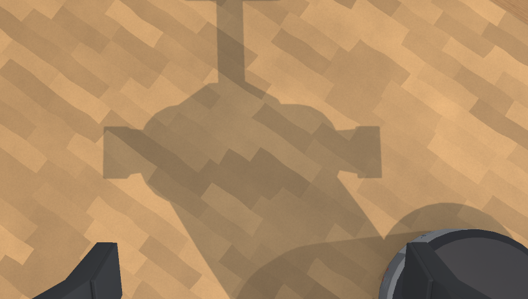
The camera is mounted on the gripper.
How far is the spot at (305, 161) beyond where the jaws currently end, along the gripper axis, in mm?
127 mm
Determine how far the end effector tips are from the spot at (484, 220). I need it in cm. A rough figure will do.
17 cm
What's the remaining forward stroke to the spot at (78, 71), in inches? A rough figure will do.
6 in
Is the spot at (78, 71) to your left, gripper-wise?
yes
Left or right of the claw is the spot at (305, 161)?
right
